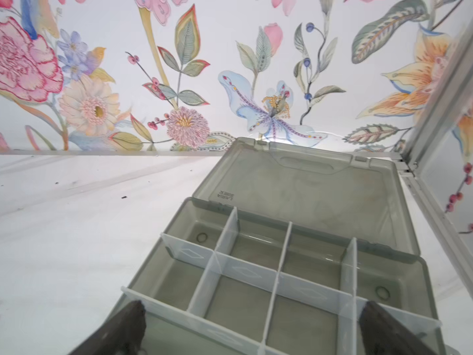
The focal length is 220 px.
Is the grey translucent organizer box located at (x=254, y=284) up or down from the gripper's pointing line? Down
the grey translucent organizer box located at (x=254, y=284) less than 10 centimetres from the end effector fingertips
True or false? False
